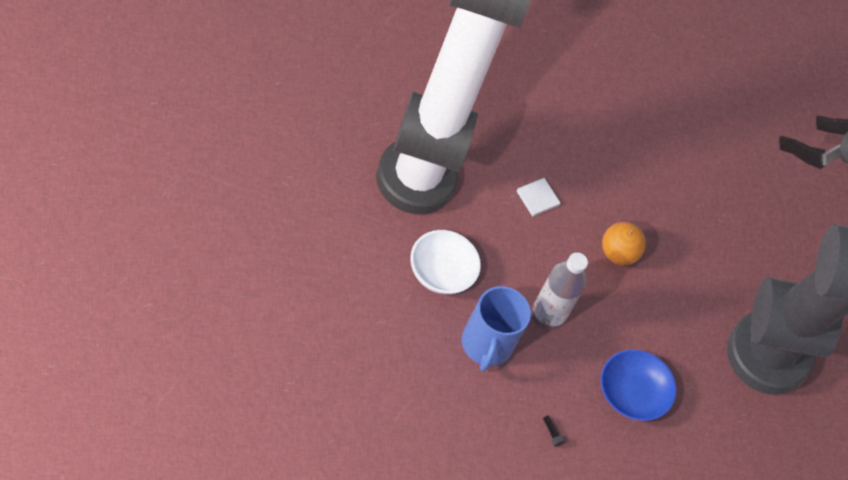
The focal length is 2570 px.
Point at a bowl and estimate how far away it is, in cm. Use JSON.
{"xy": [638, 385], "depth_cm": 417.0}
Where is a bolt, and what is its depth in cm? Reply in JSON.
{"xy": [553, 432], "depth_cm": 408.5}
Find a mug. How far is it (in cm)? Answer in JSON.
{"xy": [495, 326], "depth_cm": 416.6}
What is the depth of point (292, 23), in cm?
437.1
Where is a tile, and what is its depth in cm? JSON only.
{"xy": [538, 197], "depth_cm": 429.8}
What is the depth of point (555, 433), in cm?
408.3
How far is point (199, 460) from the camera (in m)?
3.94
